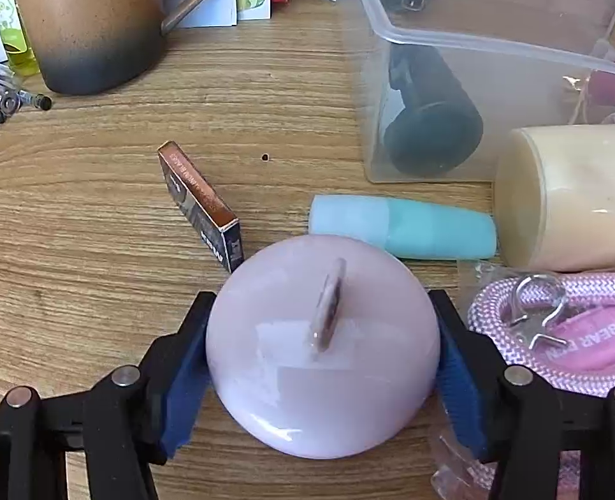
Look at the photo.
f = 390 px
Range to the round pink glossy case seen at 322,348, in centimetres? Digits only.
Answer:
8.6
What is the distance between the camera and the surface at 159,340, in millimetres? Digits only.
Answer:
93
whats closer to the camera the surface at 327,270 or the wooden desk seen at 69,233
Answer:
surface at 327,270
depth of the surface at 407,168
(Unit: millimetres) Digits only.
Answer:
159
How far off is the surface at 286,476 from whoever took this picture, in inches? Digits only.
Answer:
4.1
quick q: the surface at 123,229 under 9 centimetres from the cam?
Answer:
No
